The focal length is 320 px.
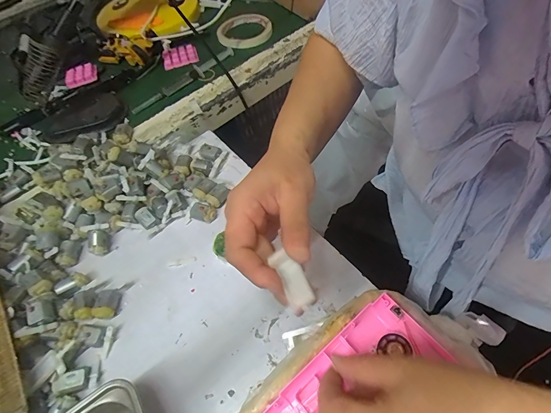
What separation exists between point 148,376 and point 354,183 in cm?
61.3

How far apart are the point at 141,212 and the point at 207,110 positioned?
0.612 ft

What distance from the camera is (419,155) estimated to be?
0.261 metres

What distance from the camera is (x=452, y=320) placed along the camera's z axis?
264 mm

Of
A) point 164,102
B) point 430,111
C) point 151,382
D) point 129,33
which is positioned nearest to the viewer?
point 430,111

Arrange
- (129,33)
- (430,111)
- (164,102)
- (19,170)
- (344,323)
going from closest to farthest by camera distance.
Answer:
(430,111) < (344,323) < (19,170) < (164,102) < (129,33)

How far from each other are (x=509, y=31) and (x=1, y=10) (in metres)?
1.019

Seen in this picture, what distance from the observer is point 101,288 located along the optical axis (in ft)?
1.191

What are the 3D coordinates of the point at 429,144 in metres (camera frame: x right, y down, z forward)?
(0.116, -0.047, 0.229)

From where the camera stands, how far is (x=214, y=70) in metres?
0.544

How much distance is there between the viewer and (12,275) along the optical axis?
1.179ft

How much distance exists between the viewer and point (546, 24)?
150mm

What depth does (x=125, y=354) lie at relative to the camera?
0.326 m

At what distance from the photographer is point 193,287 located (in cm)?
35.3

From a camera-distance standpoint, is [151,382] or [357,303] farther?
[151,382]

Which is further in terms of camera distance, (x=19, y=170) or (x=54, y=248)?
(x=19, y=170)

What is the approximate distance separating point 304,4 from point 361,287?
506 millimetres

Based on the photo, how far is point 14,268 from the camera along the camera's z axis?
0.359 metres

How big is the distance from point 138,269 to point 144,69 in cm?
37.7

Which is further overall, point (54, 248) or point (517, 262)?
point (54, 248)

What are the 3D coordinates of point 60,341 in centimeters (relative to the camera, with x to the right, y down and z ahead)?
(-20.7, 13.1, 33.0)

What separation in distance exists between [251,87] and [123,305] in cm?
35.9

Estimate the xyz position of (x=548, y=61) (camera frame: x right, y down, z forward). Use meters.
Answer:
(0.143, -0.077, 0.153)
